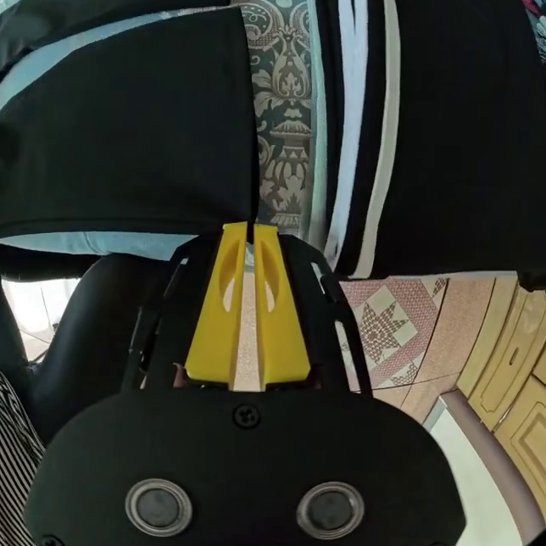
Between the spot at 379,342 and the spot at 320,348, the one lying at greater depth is the spot at 379,342.
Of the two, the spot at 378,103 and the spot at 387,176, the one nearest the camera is the spot at 378,103.
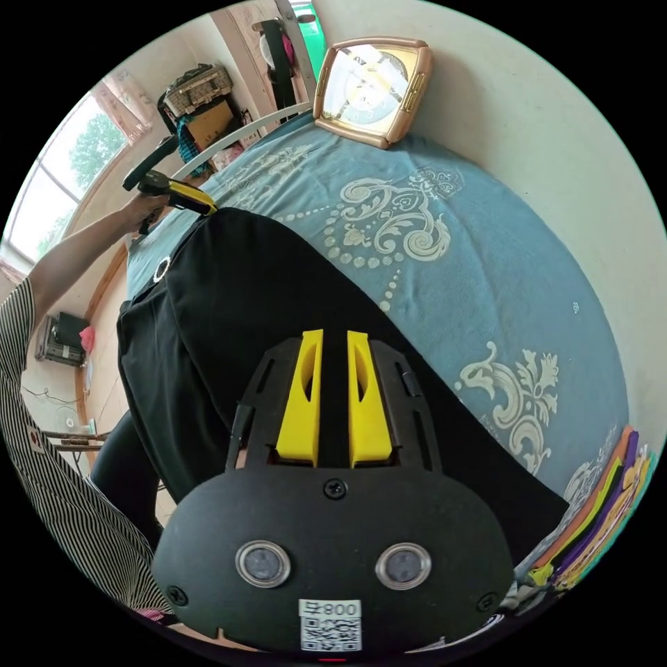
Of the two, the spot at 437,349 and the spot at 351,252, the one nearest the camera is the spot at 437,349.
